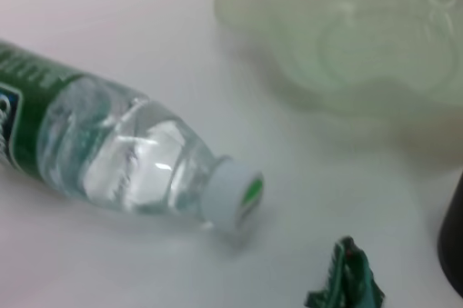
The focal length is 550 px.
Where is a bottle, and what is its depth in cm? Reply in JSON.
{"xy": [105, 145], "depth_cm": 24.8}
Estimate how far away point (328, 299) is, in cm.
24.2
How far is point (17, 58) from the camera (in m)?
0.27
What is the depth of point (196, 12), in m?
0.39
